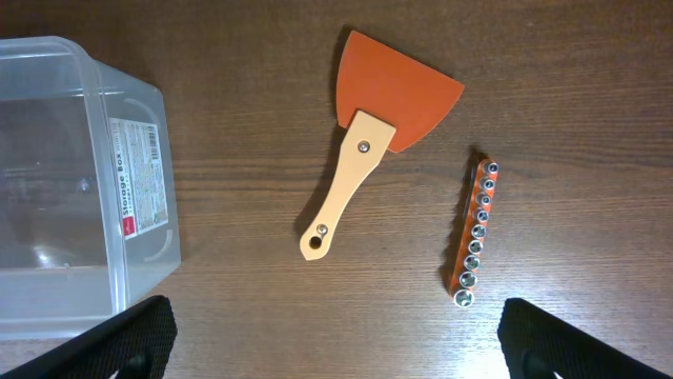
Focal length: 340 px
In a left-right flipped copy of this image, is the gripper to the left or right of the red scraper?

Right.

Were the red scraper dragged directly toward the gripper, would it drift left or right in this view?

Left.

